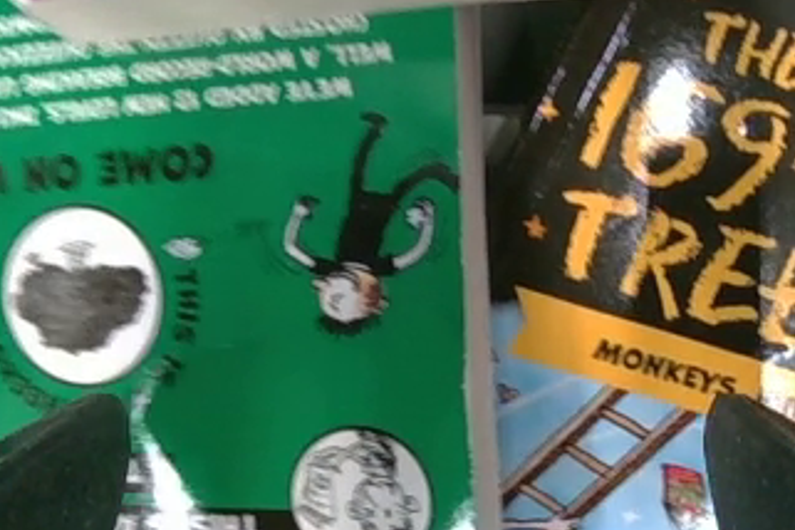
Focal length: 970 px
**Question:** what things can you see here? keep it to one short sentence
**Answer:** two books, part of something pale along the top edge, and two dark gripper fingers.

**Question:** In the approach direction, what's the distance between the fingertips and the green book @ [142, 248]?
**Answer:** 2.4 centimeters.

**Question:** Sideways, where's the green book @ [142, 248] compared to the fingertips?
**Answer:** 4.3 centimeters left.

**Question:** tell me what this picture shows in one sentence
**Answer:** a close-up from a gripper camera of two illustrated books side by side, with the dark gripper fingers poking in at the bottom corners.

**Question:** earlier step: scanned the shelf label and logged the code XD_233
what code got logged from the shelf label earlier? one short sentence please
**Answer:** the logged code was XD_233.

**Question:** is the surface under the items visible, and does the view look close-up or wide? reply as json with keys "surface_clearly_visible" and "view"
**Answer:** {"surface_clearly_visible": false, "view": "close-up"}

